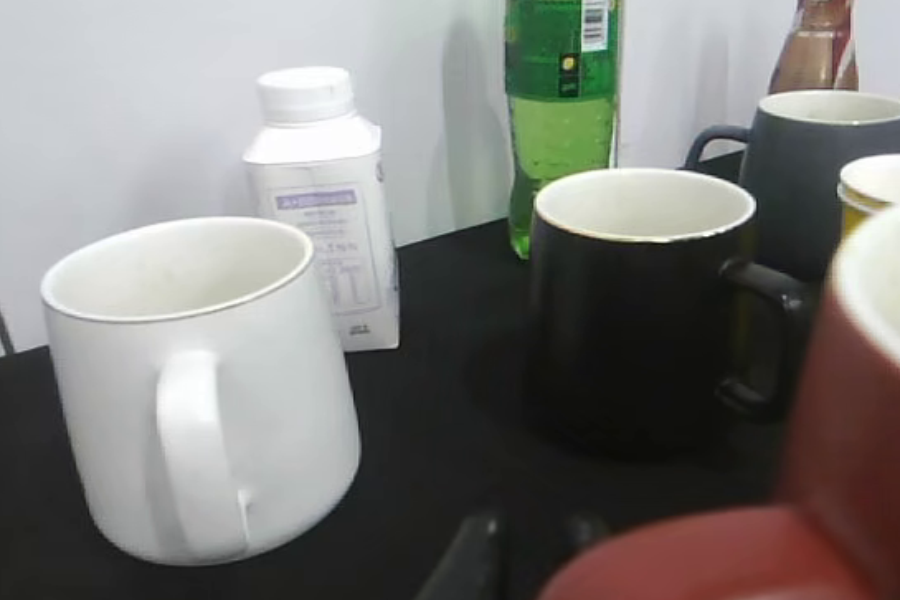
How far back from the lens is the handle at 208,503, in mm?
206 mm.
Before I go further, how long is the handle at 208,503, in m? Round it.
0.06 m.
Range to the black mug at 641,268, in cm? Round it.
27 cm.
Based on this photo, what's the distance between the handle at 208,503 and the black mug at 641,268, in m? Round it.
0.15 m.
